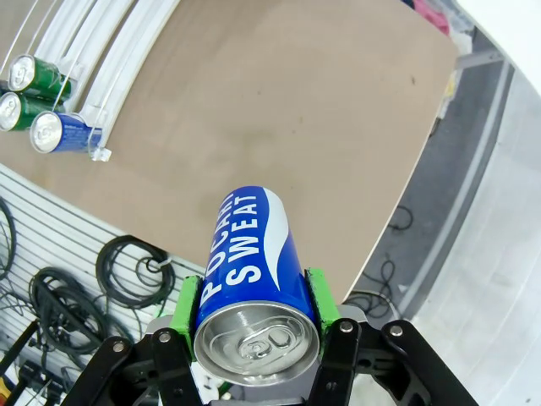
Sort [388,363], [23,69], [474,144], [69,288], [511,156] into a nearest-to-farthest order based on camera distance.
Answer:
[388,363] < [23,69] < [69,288] < [511,156] < [474,144]

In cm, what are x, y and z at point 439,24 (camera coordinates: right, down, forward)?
(81.9, -89.8, 114.1)

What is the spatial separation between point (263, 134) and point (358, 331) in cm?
40.4

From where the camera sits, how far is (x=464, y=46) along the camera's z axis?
1.276 meters

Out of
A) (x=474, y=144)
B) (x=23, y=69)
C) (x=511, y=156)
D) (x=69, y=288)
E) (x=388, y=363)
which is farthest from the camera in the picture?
(x=474, y=144)

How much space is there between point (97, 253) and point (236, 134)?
422 mm

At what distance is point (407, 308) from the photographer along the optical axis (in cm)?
160.6

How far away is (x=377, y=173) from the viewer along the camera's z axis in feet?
1.648

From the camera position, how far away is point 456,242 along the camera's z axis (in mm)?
1511

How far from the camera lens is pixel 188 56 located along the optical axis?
0.427 metres

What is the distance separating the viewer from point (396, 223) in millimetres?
1502

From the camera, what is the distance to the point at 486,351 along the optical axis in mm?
1009

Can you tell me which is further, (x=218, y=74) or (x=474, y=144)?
(x=474, y=144)

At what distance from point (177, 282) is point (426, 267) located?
4.741 ft

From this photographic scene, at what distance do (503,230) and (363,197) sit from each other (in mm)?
1221

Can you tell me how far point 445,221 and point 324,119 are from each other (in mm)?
1410

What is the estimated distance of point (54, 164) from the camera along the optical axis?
0.429 m

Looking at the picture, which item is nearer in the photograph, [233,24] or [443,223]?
[233,24]

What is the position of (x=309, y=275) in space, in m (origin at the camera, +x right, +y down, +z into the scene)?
(0.018, 0.030, 0.138)

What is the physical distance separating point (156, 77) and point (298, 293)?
0.434 metres

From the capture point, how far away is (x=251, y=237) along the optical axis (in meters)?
0.144

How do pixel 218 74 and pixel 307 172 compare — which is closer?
pixel 218 74

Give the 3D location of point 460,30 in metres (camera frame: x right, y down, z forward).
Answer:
(1.019, -0.965, 1.231)
